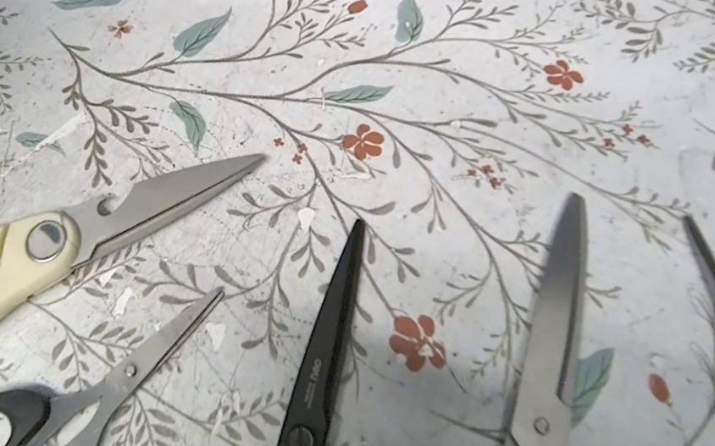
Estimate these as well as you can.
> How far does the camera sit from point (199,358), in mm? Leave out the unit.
200
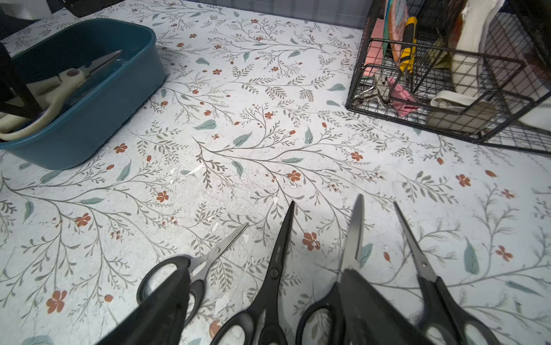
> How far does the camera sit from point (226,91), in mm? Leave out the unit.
333
